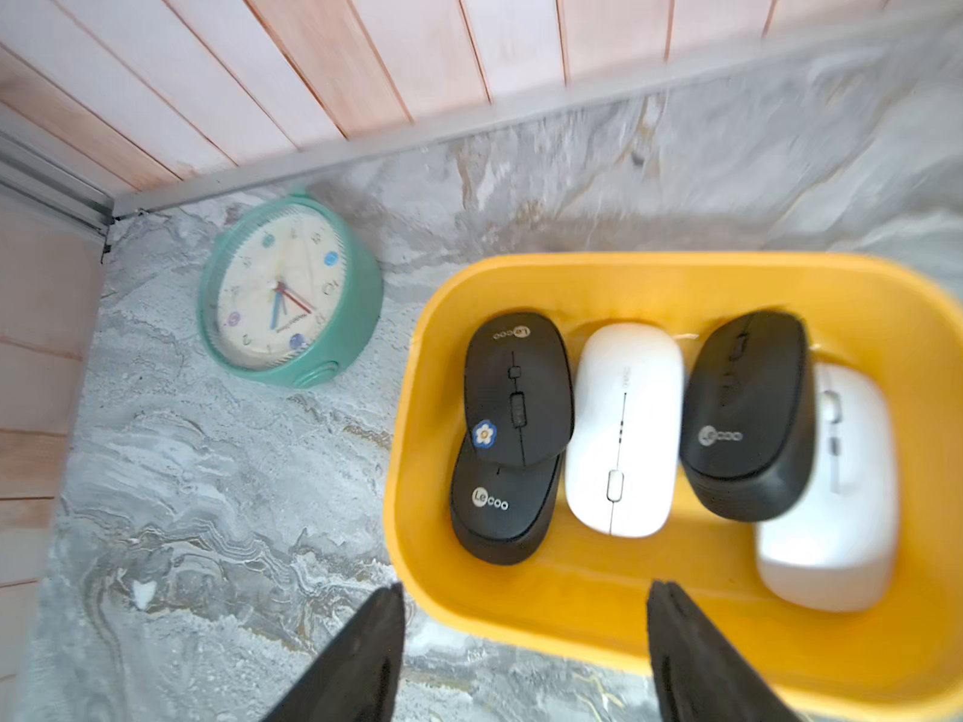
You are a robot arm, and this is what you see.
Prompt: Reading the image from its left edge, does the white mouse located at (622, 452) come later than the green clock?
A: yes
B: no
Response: A

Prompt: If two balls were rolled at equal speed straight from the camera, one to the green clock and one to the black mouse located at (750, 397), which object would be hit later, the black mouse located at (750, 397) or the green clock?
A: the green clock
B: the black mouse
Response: A

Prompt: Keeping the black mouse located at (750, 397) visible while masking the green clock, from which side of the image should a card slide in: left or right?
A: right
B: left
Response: B

